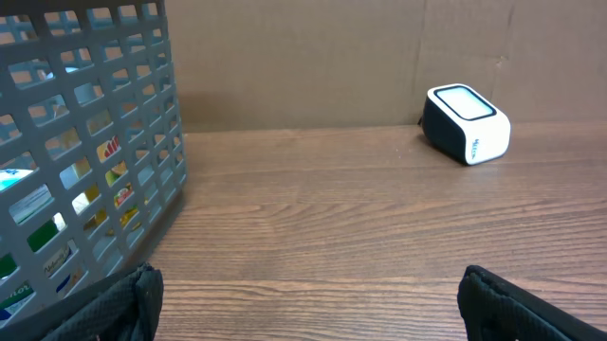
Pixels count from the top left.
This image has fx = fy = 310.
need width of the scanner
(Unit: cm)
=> Approximately 14.7 cm
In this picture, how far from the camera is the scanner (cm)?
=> Approximately 44.8 cm
